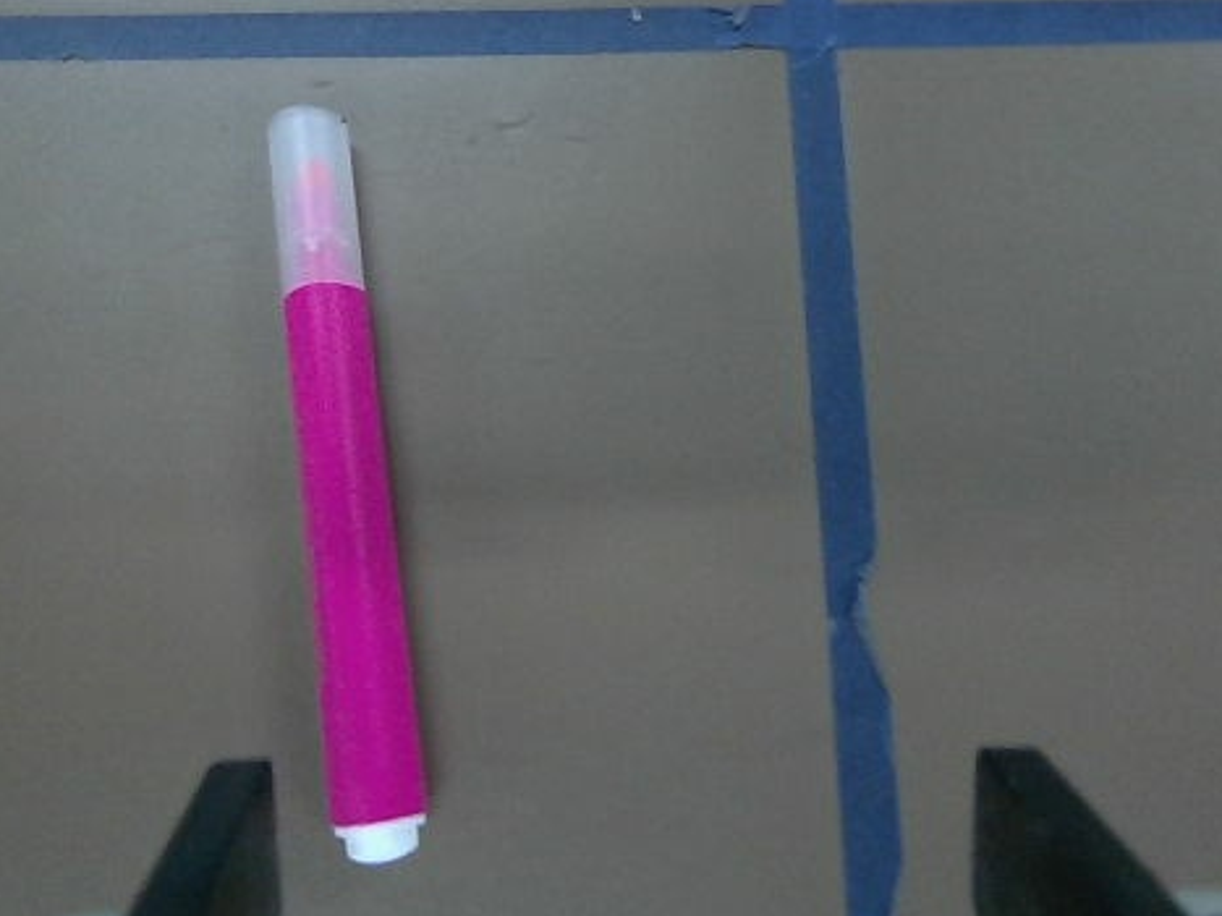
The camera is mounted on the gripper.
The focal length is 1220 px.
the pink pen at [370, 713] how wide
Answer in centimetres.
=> 1.5 cm
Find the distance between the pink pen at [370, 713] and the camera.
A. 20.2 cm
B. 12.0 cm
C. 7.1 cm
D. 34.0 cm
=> A.
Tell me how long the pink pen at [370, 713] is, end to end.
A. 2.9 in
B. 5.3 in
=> B.
